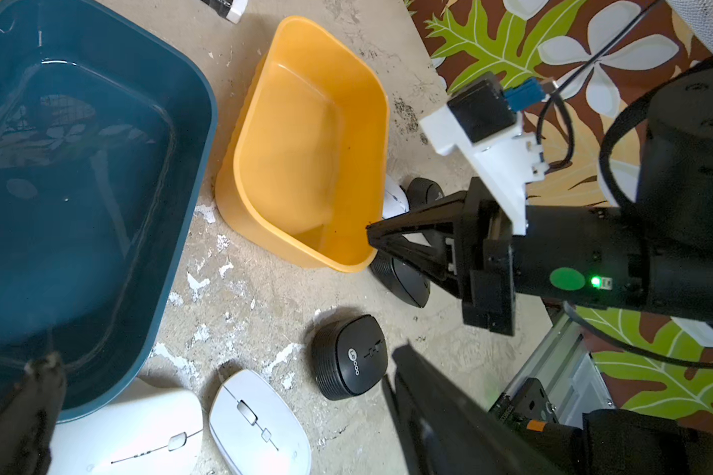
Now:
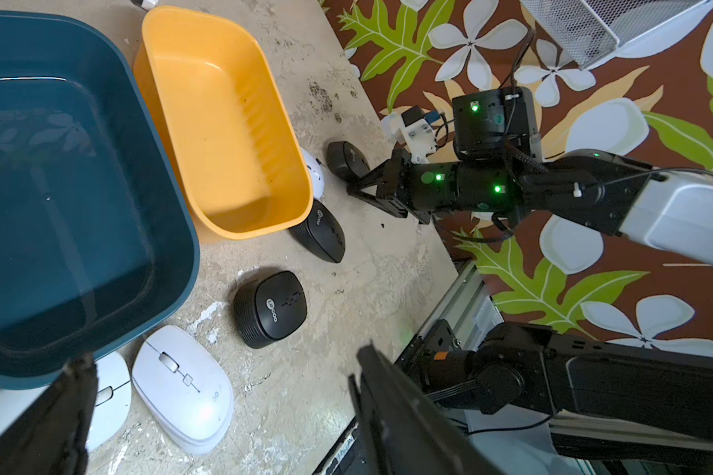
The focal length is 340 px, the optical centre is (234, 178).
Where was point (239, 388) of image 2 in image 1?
[313, 441]
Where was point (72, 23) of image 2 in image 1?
[169, 45]
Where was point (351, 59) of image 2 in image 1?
[439, 70]
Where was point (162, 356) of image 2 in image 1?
[240, 404]
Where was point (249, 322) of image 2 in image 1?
[327, 372]
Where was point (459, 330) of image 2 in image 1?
[553, 391]
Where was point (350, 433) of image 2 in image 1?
out of view
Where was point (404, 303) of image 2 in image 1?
[491, 356]
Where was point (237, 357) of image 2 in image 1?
[312, 406]
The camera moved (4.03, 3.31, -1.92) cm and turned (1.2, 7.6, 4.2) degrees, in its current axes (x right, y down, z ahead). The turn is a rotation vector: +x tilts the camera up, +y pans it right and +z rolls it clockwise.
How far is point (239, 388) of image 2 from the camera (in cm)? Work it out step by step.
Same point in image 1: (313, 441)
Lens distortion: small, but non-square pixels can throw off triangulation
Estimated depth ≈ 32.0 cm
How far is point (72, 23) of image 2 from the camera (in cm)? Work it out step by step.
Same point in image 1: (169, 45)
Lens distortion: small, but non-square pixels can throw off triangulation
Estimated depth ≈ 28.4 cm
